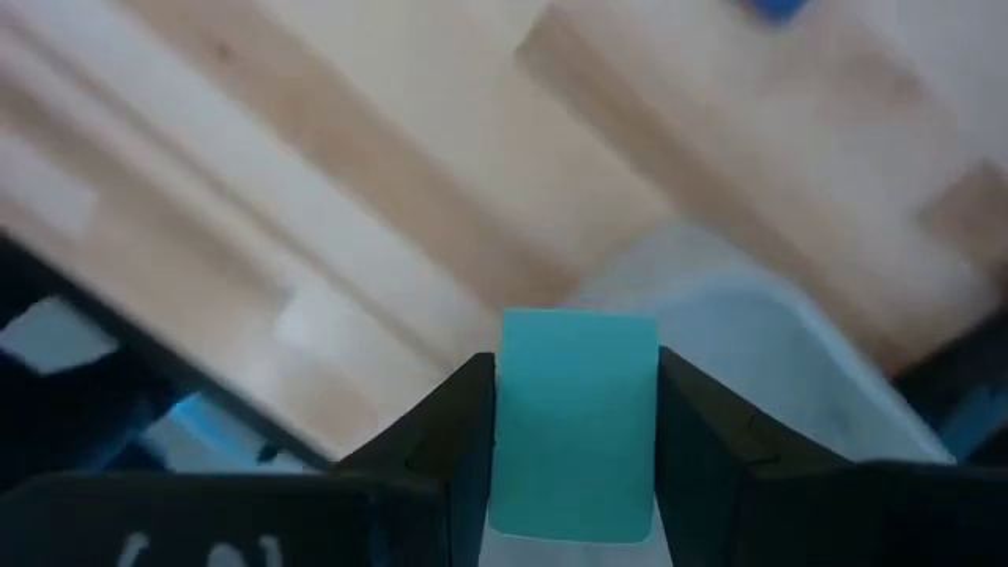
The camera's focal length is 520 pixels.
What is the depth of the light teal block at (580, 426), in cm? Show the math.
Real size ~ 2.8 cm
Edge pixels: (497, 422), (654, 430)
Size in the image = sqrt((654 - 497)**2 + (430 - 422)**2) = 157 px
Distance from the camera = focal length * real size / size in the image = 520 * 2.8 / 157 = 9.3 cm
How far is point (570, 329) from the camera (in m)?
0.095
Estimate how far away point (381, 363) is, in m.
0.266
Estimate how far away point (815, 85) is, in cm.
18.3
